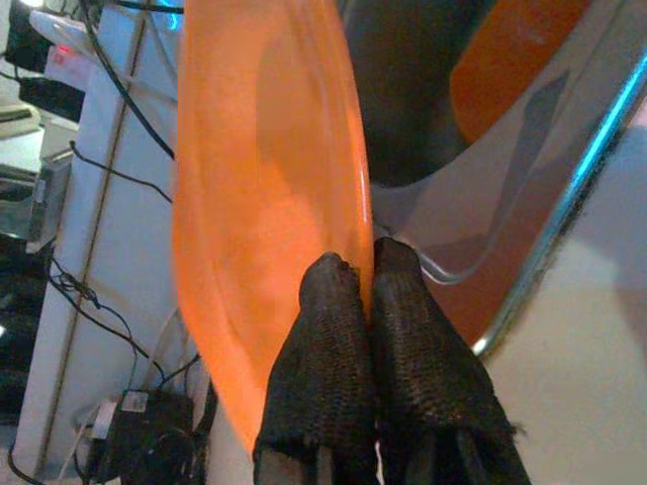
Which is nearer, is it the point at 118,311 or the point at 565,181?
the point at 565,181

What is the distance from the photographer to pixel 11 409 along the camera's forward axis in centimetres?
64.7

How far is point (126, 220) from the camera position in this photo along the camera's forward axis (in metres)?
0.539

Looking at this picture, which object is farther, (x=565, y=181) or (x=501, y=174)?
(x=501, y=174)

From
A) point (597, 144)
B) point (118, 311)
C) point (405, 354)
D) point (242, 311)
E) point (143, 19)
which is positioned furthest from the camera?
point (118, 311)

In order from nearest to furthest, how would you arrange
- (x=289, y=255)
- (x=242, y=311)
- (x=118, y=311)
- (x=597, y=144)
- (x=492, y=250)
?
(x=597, y=144) < (x=492, y=250) < (x=289, y=255) < (x=242, y=311) < (x=118, y=311)

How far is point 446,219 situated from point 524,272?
1.92 inches

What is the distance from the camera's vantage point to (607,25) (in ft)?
0.402

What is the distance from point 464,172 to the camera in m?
0.170

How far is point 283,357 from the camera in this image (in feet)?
0.225

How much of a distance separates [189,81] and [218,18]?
0.037 metres

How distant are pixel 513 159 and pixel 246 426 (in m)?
0.154

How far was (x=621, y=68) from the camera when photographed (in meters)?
0.116

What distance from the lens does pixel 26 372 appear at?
0.625 meters

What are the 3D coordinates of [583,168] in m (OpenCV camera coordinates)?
(0.074, -0.022, 0.118)

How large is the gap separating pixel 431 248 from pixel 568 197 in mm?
62

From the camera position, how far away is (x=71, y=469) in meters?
0.625

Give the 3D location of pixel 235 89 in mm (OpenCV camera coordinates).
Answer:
(-47, -77, 202)

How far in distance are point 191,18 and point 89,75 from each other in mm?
401

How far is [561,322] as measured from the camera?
11.5 cm

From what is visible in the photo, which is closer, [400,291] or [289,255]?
[400,291]

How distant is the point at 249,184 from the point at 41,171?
38.4 centimetres

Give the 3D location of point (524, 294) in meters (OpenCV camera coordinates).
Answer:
(0.061, 0.016, 0.128)
